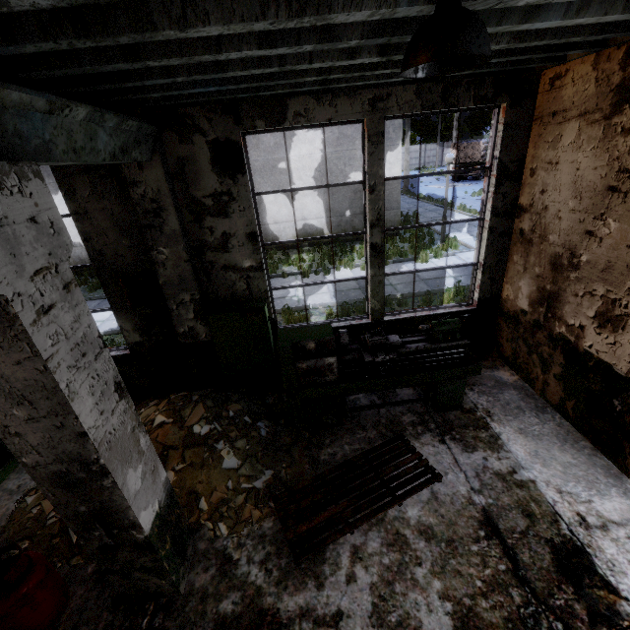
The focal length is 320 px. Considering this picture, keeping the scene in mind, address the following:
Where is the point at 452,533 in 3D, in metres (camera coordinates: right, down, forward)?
(1.50, 2.38, 3.43)

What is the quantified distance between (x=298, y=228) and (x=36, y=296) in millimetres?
13437

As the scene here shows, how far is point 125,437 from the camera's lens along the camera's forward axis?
2.56 m

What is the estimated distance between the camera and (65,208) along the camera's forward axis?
44.2ft

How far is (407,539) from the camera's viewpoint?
3.42m

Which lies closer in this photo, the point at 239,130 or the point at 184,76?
the point at 184,76

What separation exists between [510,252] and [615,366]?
2.32 m

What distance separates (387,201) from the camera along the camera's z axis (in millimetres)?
14508

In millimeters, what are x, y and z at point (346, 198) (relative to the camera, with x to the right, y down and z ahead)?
(1407, -5291, 14289)

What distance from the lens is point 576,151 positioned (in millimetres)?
3898

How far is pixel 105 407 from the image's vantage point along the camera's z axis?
7.78 ft

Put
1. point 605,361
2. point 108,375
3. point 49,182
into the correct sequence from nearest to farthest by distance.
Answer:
point 108,375 < point 605,361 < point 49,182

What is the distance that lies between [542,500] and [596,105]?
15.0ft

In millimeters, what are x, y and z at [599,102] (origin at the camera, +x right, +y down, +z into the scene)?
(3202, -2383, 3539)

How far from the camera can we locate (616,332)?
145 inches

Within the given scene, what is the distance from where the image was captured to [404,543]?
11.1 feet

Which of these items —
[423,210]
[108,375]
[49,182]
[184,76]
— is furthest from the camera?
[423,210]

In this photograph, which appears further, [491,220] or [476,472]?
[491,220]

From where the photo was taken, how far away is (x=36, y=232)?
76.4 inches

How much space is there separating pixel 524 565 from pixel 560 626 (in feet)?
1.49

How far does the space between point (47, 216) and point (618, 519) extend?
591 centimetres

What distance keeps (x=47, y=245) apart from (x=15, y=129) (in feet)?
2.39

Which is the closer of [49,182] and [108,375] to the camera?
[108,375]
